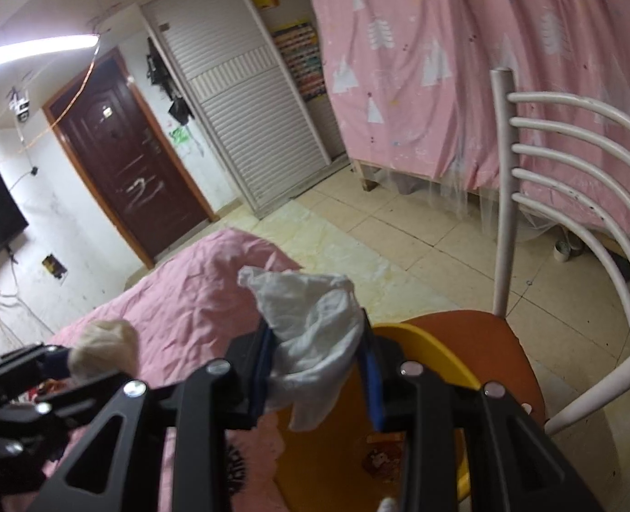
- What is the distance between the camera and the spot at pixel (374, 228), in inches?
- The distance between the lens and the spot at pixel (374, 228) is 60.3 in.
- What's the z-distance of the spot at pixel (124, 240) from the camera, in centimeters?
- The estimated depth of the spot at pixel (124, 240) from the camera is 227.4 cm.
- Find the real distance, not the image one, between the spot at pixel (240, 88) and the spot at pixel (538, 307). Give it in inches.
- A straight line from the spot at pixel (240, 88) to the spot at pixel (538, 307) would be 85.1 in long.
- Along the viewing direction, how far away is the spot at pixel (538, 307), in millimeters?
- The camera sees the spot at pixel (538, 307) at a depth of 775 mm.
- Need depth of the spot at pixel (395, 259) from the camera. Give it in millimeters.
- The camera sees the spot at pixel (395, 259) at a depth of 1295 mm.
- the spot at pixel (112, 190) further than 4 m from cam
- No.
